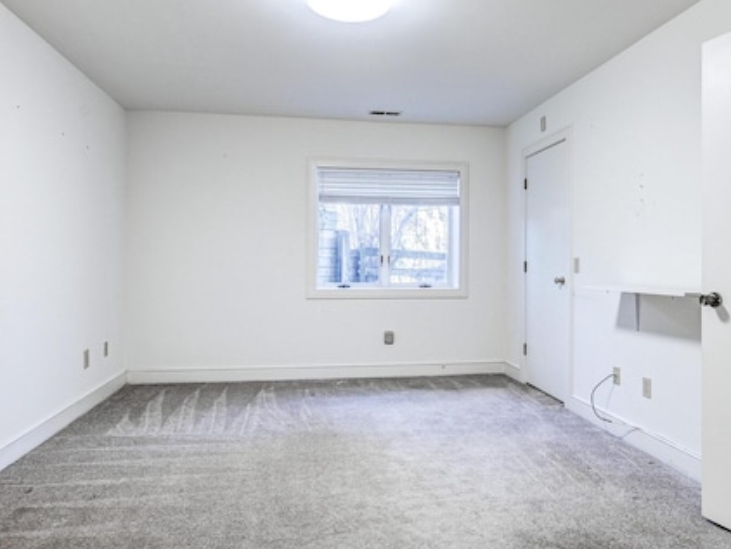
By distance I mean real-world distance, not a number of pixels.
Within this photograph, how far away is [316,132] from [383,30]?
2398mm

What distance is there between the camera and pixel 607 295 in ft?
12.9

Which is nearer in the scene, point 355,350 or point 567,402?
point 567,402

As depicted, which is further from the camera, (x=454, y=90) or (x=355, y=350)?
(x=355, y=350)

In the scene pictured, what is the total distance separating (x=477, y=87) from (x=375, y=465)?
9.32 feet

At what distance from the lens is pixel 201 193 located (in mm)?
5795

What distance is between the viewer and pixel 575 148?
4374 mm

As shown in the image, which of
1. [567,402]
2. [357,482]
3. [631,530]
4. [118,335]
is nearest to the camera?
[631,530]

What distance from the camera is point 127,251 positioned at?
18.9 feet

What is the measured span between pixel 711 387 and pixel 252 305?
165 inches

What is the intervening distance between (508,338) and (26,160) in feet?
13.6

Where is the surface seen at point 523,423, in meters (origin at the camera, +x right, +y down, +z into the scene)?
(1.06, 0.99, 4.11)

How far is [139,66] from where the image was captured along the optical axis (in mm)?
4418

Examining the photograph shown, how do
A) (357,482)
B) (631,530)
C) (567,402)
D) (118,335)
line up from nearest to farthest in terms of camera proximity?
(631,530) < (357,482) < (567,402) < (118,335)

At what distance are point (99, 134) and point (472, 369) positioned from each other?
376cm

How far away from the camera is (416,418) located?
433 centimetres

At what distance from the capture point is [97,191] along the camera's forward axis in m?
4.99

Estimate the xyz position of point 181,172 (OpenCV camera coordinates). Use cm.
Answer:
(-161, -91, 577)

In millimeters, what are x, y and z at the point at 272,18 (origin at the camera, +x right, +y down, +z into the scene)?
(-488, -1380, 3425)

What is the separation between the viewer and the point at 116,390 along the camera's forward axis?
5434mm

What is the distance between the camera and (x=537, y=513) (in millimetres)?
2602

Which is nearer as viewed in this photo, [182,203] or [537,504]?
[537,504]

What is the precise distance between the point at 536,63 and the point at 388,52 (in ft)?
3.21
